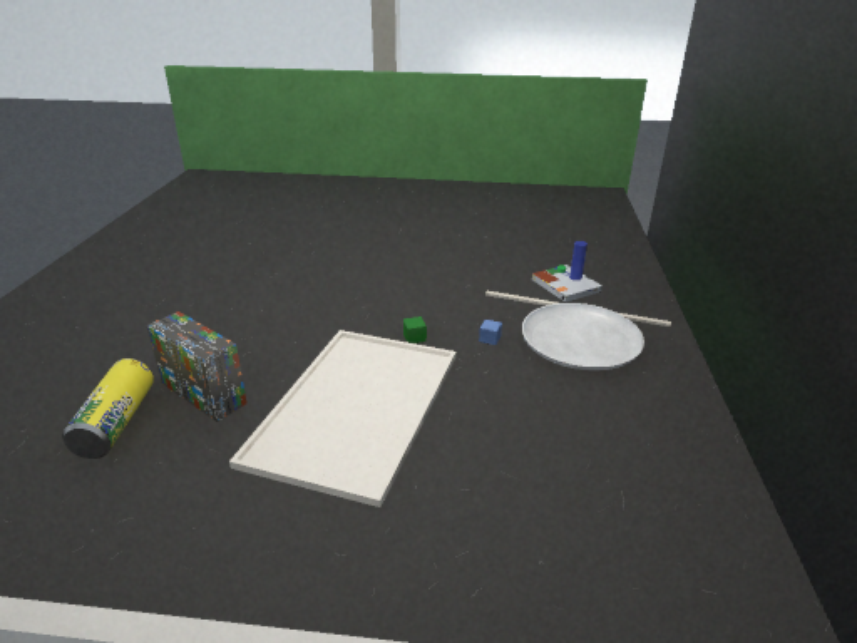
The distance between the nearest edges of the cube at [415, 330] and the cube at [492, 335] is 7.9 centimeters.
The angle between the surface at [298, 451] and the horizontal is 0 degrees.
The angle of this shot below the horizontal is 31 degrees.
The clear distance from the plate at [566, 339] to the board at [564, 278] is 3.5 centimeters.
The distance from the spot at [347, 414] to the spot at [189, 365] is 20.0 centimeters.
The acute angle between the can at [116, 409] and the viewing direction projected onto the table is 0 degrees.
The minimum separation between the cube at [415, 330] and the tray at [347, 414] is 1.0 centimeters.
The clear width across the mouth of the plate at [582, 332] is 17.3 centimeters.
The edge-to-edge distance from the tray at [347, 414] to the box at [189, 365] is 4.5 centimeters.
